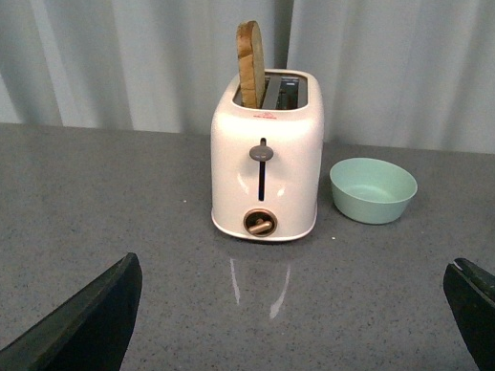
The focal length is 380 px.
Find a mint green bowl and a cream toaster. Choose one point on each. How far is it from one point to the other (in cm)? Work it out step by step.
Mint green bowl: pixel (374, 190), depth ≈ 58.6 cm
Cream toaster: pixel (268, 147), depth ≈ 38.4 cm
Gap in the image plane ≈ 17.5 cm
Depth gap = 58.6 - 38.4 = 20.2 cm
Total distance = √(gap in the image plane² + depth gap²) = √(17.5² + 20.2²) = 26.7 cm
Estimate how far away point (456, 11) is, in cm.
60.1
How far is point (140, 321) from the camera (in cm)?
37.4
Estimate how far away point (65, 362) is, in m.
0.068
